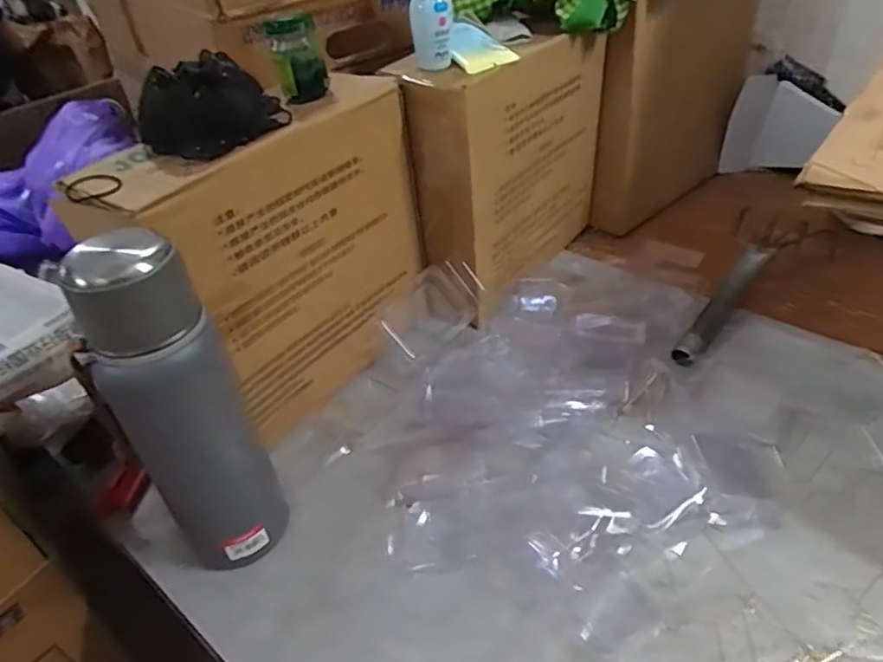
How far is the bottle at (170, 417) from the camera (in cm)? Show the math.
Endpoints: (100, 233), (247, 564)
True span ≈ 25.4 cm
Apparent span = √((247 - 100)² + (564 - 233)²) = 362 px
Focal length ≈ 630 px
Depth = focal length · true span / apparent span = 630 · 25.4 / 362 = 44.2 cm
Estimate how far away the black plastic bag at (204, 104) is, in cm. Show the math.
Endpoints: (136, 117), (291, 118)
True span ≈ 12.0 cm
Apparent span = √((291 - 136)² + (118 - 117)²) = 155 px
Depth = focal length · true span / apparent span = 630 · 12.0 / 155 = 48.8 cm
